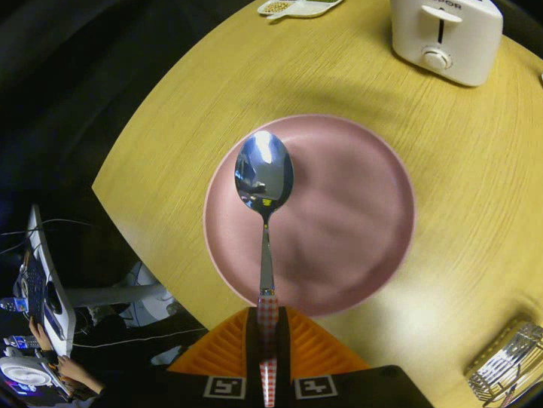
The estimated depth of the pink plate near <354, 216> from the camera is 21.6 cm.
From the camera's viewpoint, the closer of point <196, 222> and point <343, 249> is point <343, 249>.
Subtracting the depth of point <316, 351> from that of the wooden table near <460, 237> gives 9.1 cm.
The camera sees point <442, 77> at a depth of 21.5 cm.
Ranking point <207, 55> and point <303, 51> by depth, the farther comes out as point <207, 55>.
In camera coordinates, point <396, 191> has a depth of 20.1 cm.
